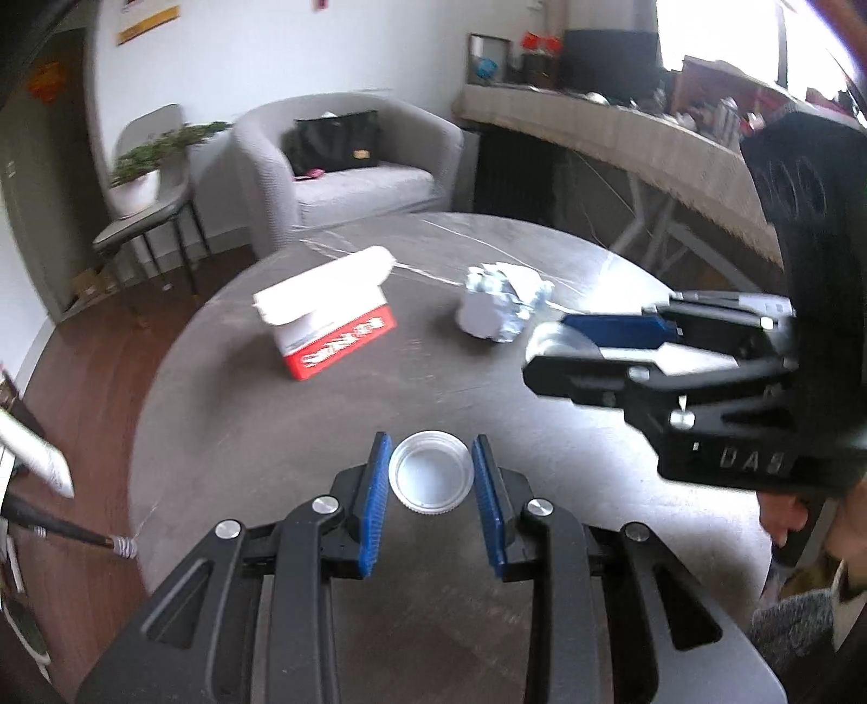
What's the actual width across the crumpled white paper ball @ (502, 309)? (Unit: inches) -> 1.9
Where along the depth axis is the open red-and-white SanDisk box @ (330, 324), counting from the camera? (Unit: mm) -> 199
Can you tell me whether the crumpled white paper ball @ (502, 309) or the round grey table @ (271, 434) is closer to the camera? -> round grey table
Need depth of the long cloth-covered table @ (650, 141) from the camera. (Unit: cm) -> 56.6
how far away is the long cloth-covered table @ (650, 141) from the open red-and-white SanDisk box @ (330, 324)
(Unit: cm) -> 88.8
